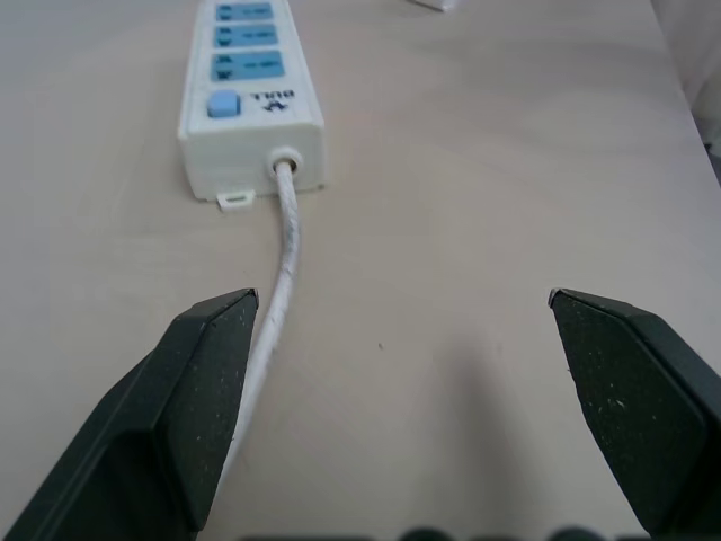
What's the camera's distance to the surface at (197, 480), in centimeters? about 6.8 centimeters
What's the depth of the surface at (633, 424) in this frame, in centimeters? about 7.2 centimeters
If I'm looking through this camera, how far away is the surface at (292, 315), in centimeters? about 14.8 centimeters
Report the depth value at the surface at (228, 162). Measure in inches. about 6.9 inches
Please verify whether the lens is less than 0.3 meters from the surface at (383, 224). yes
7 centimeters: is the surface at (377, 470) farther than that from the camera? yes
